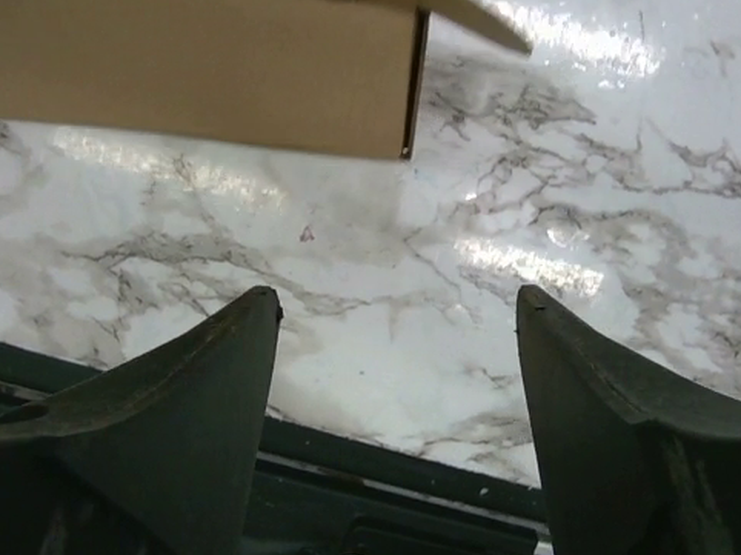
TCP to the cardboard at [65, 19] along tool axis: 88 mm
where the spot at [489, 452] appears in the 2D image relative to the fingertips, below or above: below
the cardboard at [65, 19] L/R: left
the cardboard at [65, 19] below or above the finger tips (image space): above
